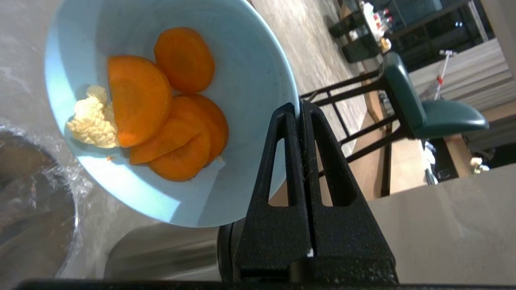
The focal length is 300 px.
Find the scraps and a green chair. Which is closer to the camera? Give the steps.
Scraps: at (160, 104), depth: about 14.9 cm
Green chair: at (430, 114), depth: about 142.2 cm
Comparison: 14.9 < 142.2
Closer: scraps
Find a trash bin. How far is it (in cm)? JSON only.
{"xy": [12, 207], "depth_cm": 33.2}
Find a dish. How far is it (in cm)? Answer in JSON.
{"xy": [114, 7], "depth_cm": 13.5}
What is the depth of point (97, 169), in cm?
14.9
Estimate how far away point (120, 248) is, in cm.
63.3
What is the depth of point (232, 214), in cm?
14.8
